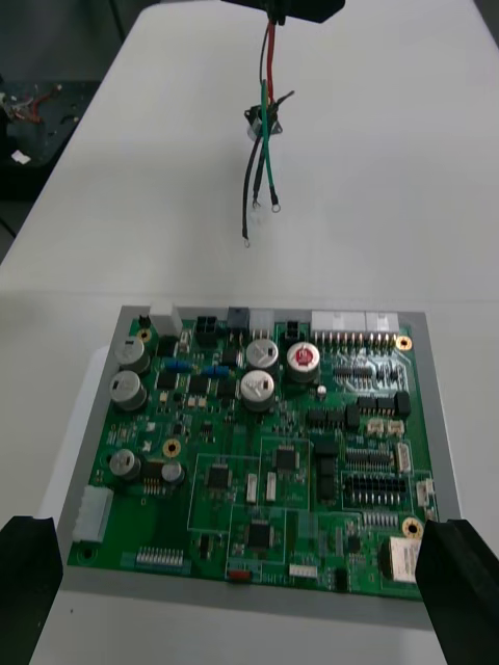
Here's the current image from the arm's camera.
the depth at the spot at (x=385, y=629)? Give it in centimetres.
The spot at (x=385, y=629) has a depth from the camera of 27.9 centimeters.
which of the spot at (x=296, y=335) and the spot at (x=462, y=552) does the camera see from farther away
In terms of distance to the camera, between the spot at (x=296, y=335) and the spot at (x=462, y=552) the larger belongs to the spot at (x=296, y=335).
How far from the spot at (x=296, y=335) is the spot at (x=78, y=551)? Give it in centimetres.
From the spot at (x=78, y=551) to the spot at (x=296, y=335) it is 15.6 centimeters.
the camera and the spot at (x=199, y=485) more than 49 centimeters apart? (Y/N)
N.
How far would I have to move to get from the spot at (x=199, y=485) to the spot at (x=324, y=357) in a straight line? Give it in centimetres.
The direct distance between the spot at (x=199, y=485) and the spot at (x=324, y=357) works out to 9.7 centimeters.
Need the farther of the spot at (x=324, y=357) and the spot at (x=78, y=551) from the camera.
Of the spot at (x=324, y=357) and the spot at (x=78, y=551), the one farther from the camera is the spot at (x=324, y=357).
